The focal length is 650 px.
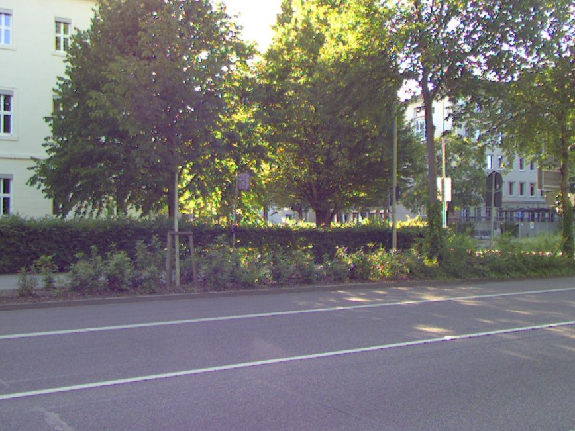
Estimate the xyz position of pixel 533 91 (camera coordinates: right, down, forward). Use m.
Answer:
(7.96, -3.91, 22.37)

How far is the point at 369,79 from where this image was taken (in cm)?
1958

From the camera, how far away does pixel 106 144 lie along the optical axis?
21.4 meters

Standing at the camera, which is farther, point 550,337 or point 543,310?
point 543,310

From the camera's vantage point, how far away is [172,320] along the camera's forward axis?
961 cm

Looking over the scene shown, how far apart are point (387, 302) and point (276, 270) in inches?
169

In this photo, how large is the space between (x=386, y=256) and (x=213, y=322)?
935 cm

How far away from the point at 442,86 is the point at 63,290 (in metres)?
12.5

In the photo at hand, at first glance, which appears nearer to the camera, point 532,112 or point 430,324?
point 430,324

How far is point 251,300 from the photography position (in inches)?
495

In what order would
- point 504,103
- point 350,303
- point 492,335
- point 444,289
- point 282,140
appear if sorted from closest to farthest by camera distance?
point 492,335 → point 350,303 → point 444,289 → point 504,103 → point 282,140

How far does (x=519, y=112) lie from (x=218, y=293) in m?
13.4

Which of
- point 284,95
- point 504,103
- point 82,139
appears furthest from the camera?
point 284,95

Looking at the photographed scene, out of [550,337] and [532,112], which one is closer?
[550,337]

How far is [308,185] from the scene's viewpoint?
29.9 metres

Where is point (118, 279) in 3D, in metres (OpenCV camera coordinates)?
(-3.62, 1.31, 13.59)

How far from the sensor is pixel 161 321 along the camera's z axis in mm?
9430

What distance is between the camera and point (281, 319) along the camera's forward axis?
31.9ft

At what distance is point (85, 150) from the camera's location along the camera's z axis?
871 inches

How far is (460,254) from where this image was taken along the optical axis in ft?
63.9

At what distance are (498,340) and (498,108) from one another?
16608 millimetres

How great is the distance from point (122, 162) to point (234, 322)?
1340 centimetres

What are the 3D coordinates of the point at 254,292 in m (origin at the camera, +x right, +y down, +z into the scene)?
(-0.73, 1.57, 13.78)
